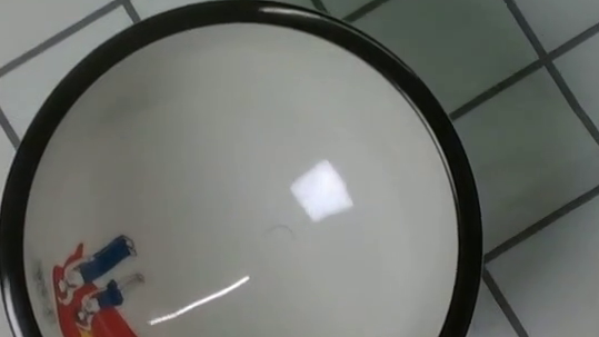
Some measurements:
range to pixel [280, 156] ... 27.8 centimetres
range to pixel [266, 276] ... 28.4 centimetres
range to pixel [216, 132] ... 27.5 centimetres
range to pixel [165, 107] ... 26.7 centimetres
range to pixel [389, 69] ... 23.8 centimetres
range to pixel [240, 214] ... 28.3 centimetres
pixel [421, 326] depth estimate ... 25.2 centimetres
